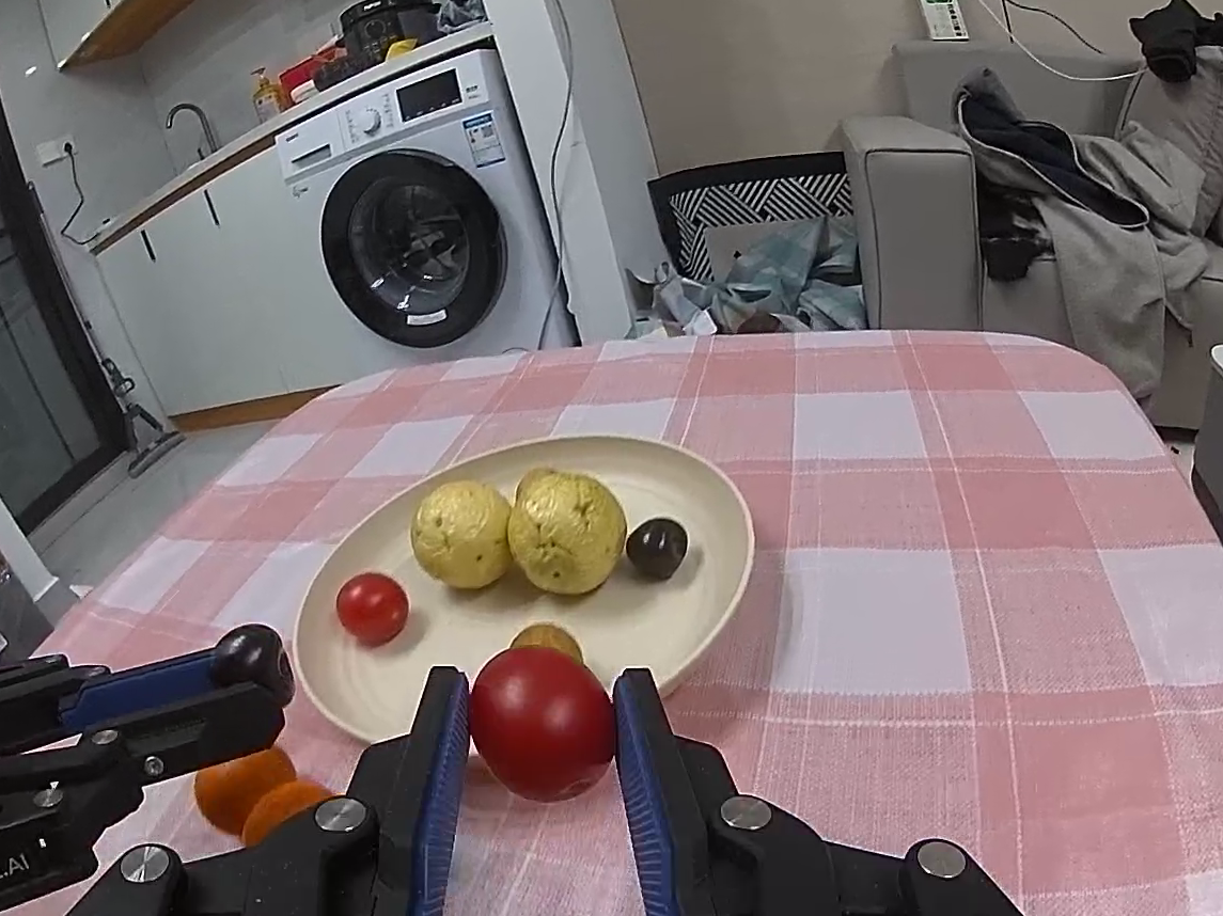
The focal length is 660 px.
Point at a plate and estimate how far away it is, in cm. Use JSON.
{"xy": [628, 624], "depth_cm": 25.1}
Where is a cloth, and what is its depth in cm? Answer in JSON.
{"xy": [997, 638], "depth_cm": 19.1}
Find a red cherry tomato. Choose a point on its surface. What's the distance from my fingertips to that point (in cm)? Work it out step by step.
Where the fingertips would meet: pixel (544, 712), depth ~ 12.9 cm
Red cherry tomato: pixel (539, 710), depth ~ 11.1 cm
Forward = object depth - fingertip depth = 11.1 - 12.9 = -1.8 cm
Right of the fingertips ~ -0.1 cm
Down from the fingertips ~ -0.5 cm
Straight-line distance = sqrt(forward**2 + right**2 + down**2) = sqrt((-1.8)**2 + (-0.1)**2 + (-0.5)**2) = 1.9 cm
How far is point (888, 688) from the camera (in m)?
0.19
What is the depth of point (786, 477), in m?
0.30
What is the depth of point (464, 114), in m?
1.12
